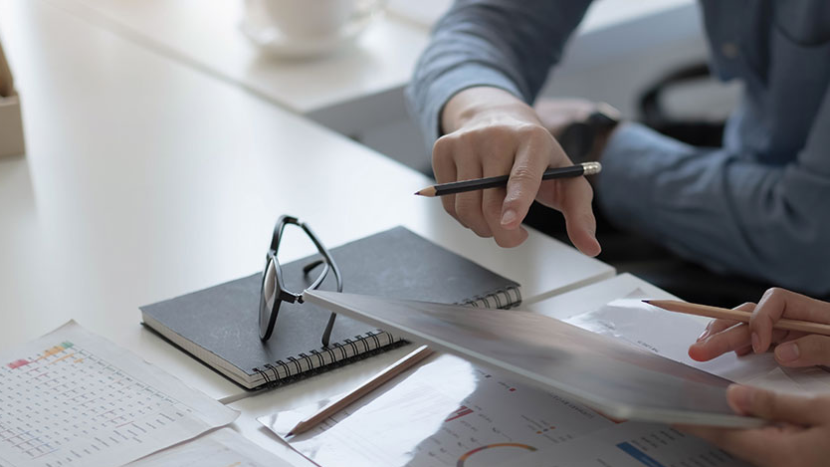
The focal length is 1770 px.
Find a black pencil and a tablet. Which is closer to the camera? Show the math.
Black pencil: at (504, 181), depth ≈ 107.3 cm
Tablet: at (554, 359), depth ≈ 88.5 cm
Depths: 88.5 < 107.3
Answer: tablet
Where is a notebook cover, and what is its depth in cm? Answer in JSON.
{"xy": [307, 324], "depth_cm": 102.4}
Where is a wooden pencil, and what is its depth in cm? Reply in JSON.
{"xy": [799, 325], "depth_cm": 97.6}
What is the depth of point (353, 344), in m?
1.005
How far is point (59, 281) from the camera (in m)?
1.111
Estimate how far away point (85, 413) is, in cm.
95.3
